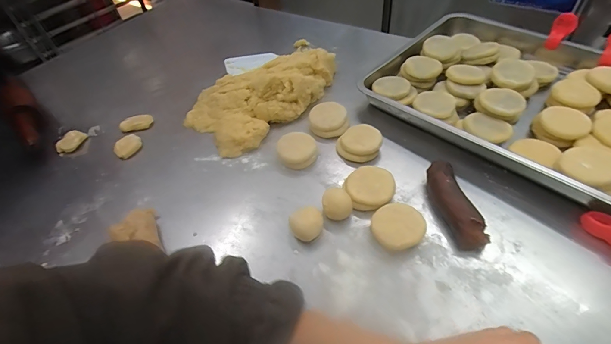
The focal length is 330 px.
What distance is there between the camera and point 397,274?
0.380 metres

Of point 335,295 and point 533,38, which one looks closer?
point 335,295

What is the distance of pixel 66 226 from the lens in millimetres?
472

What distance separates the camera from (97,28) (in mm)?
1760

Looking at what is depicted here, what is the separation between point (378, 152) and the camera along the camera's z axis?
19.81 inches

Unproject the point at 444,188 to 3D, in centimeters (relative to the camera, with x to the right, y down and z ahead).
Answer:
(17.6, 2.1, 41.2)

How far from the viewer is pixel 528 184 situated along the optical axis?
0.446m

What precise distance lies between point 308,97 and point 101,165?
365 millimetres

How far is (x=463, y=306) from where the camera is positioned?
35.0 cm

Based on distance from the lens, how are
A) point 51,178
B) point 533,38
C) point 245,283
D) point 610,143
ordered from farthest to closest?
point 533,38 → point 51,178 → point 610,143 → point 245,283

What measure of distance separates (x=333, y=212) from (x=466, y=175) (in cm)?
20.2

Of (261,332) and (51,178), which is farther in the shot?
(51,178)

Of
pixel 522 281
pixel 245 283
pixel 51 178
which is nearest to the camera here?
pixel 245 283

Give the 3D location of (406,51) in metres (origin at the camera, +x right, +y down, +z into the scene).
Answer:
(0.195, -0.232, 0.628)

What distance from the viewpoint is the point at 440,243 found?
40.1 centimetres

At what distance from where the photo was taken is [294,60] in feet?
1.987

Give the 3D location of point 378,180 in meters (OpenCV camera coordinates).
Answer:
(0.098, 0.012, 0.439)

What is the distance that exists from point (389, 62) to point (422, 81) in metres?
0.070

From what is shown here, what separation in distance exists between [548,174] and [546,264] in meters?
0.112

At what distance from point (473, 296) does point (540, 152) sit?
0.235m

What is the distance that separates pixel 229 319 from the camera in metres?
0.227

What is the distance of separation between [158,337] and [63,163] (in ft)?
1.622

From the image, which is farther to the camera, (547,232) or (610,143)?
(610,143)
